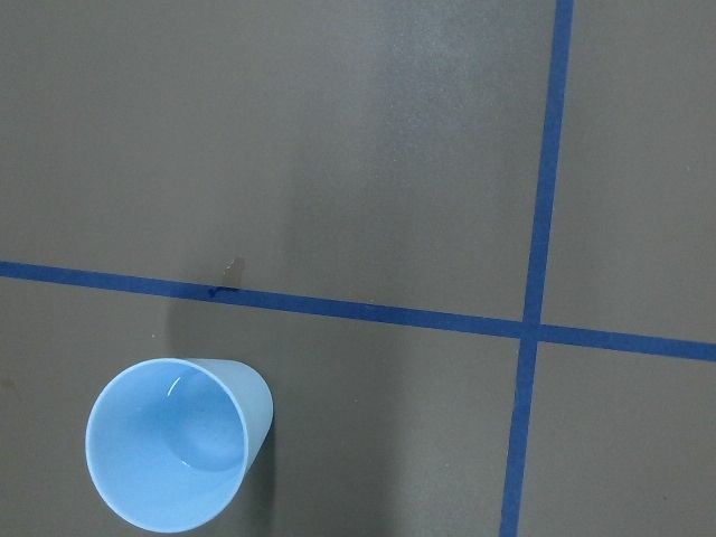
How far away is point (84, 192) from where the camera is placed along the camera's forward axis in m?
0.327

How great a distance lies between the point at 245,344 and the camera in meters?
0.313

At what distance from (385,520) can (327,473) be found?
0.142ft

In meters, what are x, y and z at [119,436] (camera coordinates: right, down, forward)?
(-0.118, 0.084, 0.254)

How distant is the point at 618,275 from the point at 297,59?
22.9 centimetres

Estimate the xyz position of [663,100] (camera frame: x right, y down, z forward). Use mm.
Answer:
(175, -95, 295)

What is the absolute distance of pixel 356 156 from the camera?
311mm

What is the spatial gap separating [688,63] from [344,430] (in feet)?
0.955

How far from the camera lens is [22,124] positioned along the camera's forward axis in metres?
0.332

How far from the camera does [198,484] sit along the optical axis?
0.271m

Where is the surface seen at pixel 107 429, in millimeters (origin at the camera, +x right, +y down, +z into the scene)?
(-120, 78, 246)

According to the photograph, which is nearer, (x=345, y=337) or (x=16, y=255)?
(x=345, y=337)

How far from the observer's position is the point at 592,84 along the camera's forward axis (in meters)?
0.299

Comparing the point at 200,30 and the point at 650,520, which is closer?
the point at 650,520

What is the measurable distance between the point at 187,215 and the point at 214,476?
153mm

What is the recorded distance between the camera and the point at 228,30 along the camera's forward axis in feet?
1.054

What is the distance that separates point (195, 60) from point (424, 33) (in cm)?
14.3

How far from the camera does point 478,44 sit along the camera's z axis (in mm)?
306

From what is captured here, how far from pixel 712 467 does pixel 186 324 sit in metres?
0.314

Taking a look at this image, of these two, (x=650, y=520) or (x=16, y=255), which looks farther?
(x=16, y=255)

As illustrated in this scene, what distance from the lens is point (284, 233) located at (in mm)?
313
